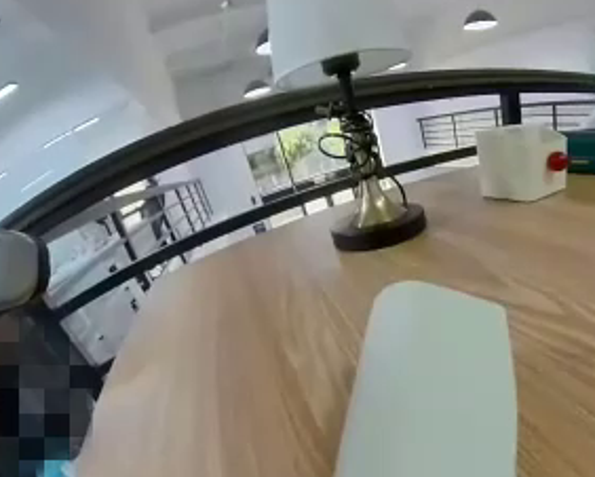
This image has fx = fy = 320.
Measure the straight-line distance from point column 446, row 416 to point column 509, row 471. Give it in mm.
About 26 mm.
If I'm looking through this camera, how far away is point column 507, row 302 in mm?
About 192 mm.
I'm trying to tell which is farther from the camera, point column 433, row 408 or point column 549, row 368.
Point column 549, row 368.
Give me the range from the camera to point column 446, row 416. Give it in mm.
About 74 mm.
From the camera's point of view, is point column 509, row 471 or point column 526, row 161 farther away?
Point column 526, row 161.
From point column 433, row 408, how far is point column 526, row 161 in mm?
About 445 mm.
